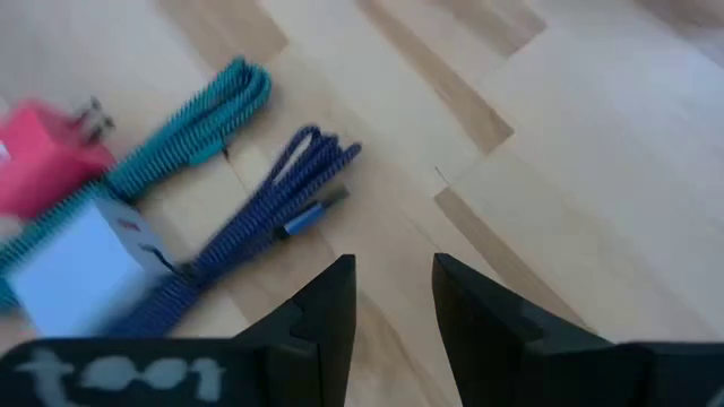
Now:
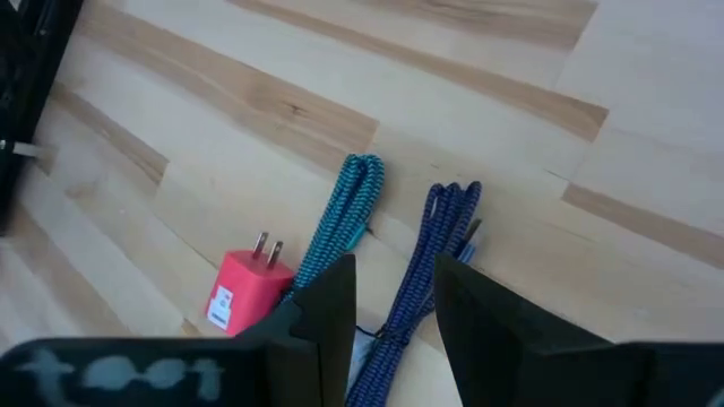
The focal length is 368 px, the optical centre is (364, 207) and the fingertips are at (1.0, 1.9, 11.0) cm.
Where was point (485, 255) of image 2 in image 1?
[334, 226]
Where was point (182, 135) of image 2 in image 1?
out of view
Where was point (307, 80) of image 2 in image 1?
out of view
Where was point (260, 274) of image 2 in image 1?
[69, 148]
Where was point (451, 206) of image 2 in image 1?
[319, 156]
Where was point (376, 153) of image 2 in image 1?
[268, 69]
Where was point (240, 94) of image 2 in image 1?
out of view
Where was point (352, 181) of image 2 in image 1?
[226, 85]
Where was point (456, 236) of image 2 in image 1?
[308, 189]
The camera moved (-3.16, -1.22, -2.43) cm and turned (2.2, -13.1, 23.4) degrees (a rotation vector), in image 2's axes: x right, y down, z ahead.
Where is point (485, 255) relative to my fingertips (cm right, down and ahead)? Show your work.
Match in image 1: (334, 226)
Lens distortion: small
Corrected for the turn = (334, 226) rotated by (-2.2, 13.1, -23.4) degrees = (429, 233)
Disparity in x = 429 - 485 = -56 px
Pixels from centre = 429 - 364 = 65 px
Depth = (focal length × move right - pixels from centre × move ahead) / disparity = (368 × (-3.16) - 65 × (-2.43)) / (-56) = (-1162.88 - (-157.95)) / (-56) = -1004.93 / (-56) = 17.9 cm
Right of the camera = (x - centre x) × depth / focal length = (485 - 364) × 17.9 / 368 = 5.9 cm
Down from the camera = (y - centre y) × depth / focal length = (255 - 207) × 17.9 / 368 = 2.3 cm
Offset = (right, down, depth) - fingertips = (5.9, 2.3, 17.9) - (1.0, 1.9, 11.0) = (4.9, 0.4, 6.9) cm
Between the fingers? no
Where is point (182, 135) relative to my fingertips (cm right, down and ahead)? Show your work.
Match in image 1: out of view, so can't triangulate
Depth by eye ≈ 28.6 cm
Right of the camera ≈ -14.3 cm
Down from the camera ≈ -5.7 cm
Offset = (right, down, depth) - fingertips = (-14.3, -5.7, 28.6) - (1.0, 1.9, 11.0) = (-15.3, -7.6, 17.6) cm
Between the fingers? no
